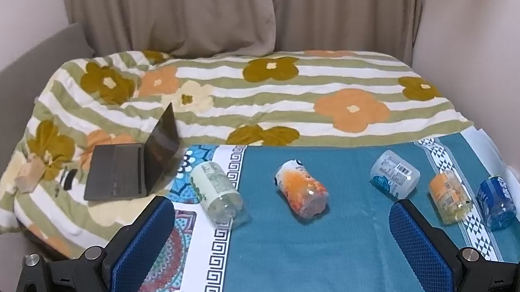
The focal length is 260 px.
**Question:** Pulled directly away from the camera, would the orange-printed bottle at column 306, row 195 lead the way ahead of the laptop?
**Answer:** No.

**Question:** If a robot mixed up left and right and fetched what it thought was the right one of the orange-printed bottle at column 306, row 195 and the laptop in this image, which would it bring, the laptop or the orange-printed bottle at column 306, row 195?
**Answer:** The laptop.

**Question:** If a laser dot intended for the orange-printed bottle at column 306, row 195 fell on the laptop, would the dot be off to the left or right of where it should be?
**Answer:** Left.

